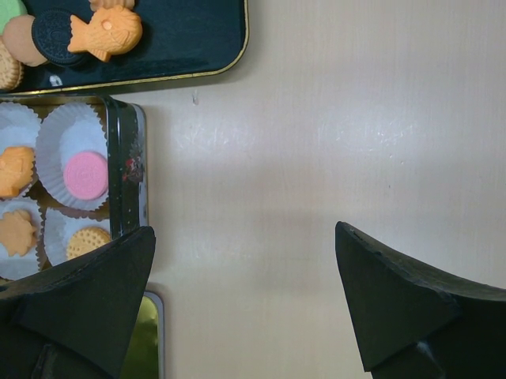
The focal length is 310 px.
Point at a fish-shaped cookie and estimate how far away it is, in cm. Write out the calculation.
Position in the image: (113, 31)
Edge pixels: (72, 33), (141, 33)
Apparent size = 141 − 72 = 69 px
True size ≈ 5.7 cm
Distance from the camera = focal length × true size ÷ apparent size = 310 × 5.7 ÷ 69 = 25.6 cm
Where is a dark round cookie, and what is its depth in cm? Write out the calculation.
Position in the image: (51, 31)
Edge pixels: (36, 47), (71, 34)
Apparent size = √((71 − 36)² + (47 − 34)²) = 37 px
True size ≈ 3.2 cm
Distance from the camera = focal length × true size ÷ apparent size = 310 × 3.2 ÷ 37 = 26.8 cm
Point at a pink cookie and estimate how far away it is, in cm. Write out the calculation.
Position in the image: (84, 174)
Edge pixels: (86, 151), (86, 200)
Apparent size = 200 − 151 = 49 px
True size ≈ 4.4 cm
Distance from the camera = focal length × true size ÷ apparent size = 310 × 4.4 ÷ 49 = 27.8 cm
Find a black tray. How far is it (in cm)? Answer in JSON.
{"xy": [194, 37], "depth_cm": 26.7}
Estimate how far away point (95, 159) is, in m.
0.28
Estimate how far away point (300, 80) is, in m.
0.26
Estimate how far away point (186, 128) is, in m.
0.28
